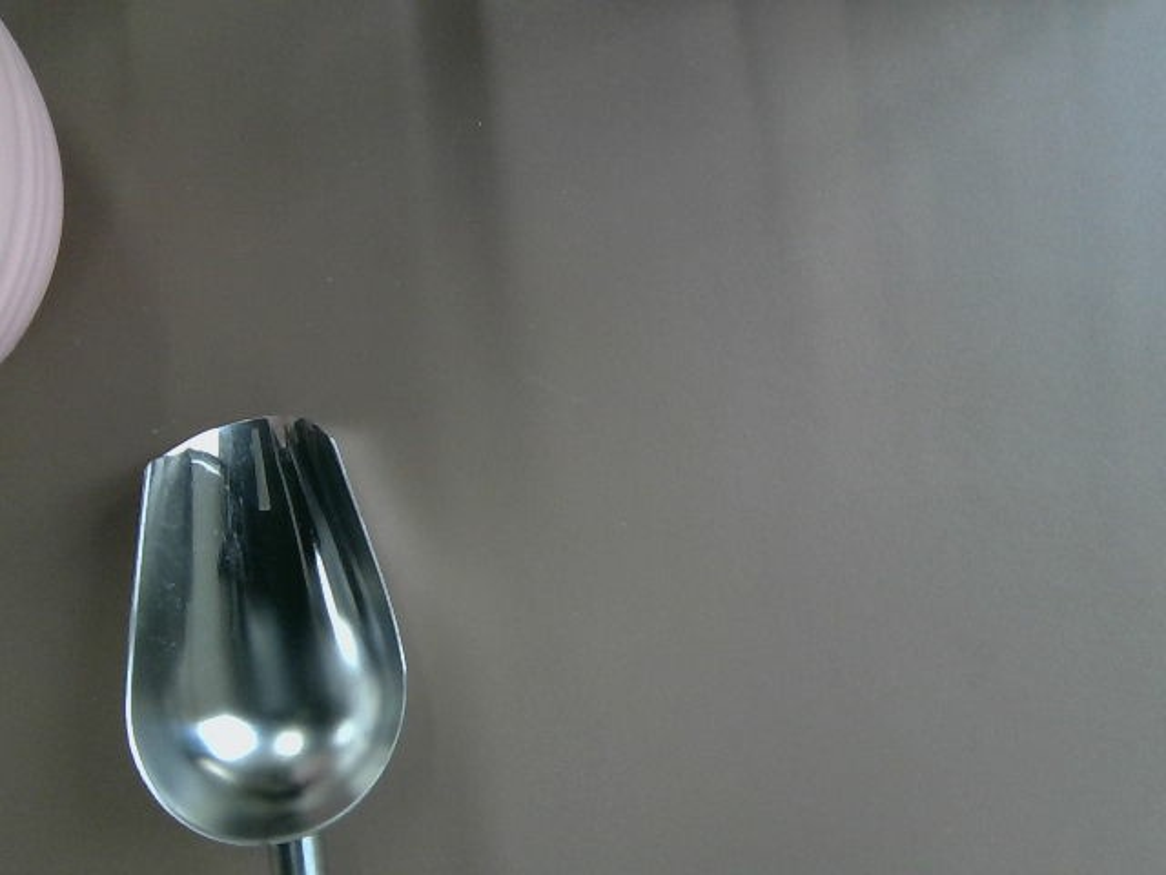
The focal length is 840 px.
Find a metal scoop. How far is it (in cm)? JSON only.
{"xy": [265, 679], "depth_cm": 29.8}
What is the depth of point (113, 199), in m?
0.323
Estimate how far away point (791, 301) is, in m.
0.328
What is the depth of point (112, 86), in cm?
32.1
